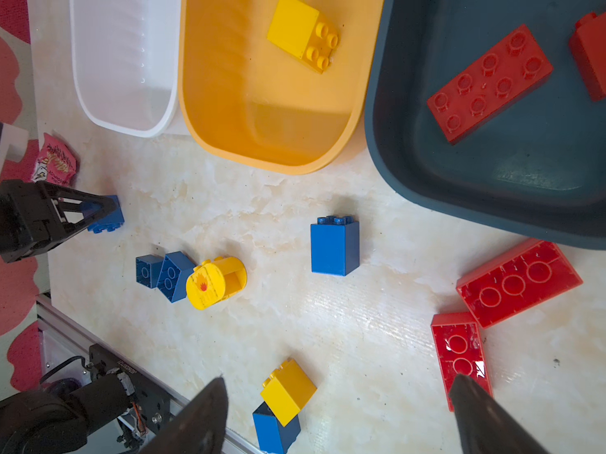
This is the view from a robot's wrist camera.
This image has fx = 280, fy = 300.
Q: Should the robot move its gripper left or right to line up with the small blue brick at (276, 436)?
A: left
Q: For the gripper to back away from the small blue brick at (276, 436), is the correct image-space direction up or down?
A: up
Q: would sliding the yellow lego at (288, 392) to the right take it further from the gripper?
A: No.
